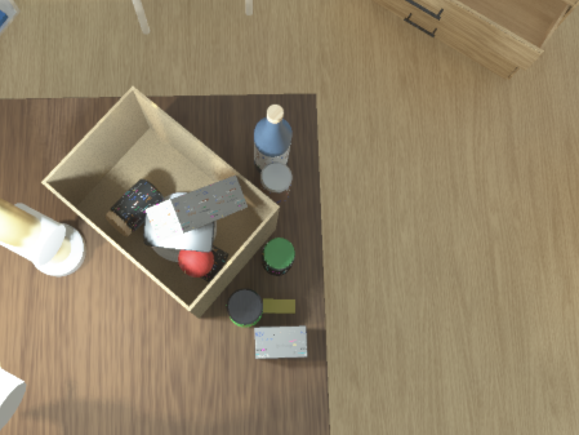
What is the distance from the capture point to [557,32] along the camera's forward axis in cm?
242.1

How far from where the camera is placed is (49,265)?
1.374m

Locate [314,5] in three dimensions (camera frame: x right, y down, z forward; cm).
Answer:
(8.8, -77.2, 239.3)

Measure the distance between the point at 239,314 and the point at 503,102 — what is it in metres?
1.481

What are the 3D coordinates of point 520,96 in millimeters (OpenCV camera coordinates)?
(815, -429, 2360)

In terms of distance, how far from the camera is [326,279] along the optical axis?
2.180 m

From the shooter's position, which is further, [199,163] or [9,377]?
[199,163]

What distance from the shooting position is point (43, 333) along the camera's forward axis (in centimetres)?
137.6

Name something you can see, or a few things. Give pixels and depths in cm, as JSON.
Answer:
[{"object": "can", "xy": [244, 307], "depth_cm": 130.5}, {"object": "box", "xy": [280, 342], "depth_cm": 132.3}, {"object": "bottle", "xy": [271, 138], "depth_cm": 126.8}, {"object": "jar", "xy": [133, 207], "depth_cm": 135.6}]

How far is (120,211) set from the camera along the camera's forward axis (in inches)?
53.10

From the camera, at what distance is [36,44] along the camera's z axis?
2.302 metres

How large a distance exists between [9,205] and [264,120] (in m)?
0.500

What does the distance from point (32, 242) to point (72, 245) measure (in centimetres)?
22.0

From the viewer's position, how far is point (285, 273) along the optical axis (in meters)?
1.414

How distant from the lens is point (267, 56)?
234.1 centimetres

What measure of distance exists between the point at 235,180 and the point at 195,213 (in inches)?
4.58
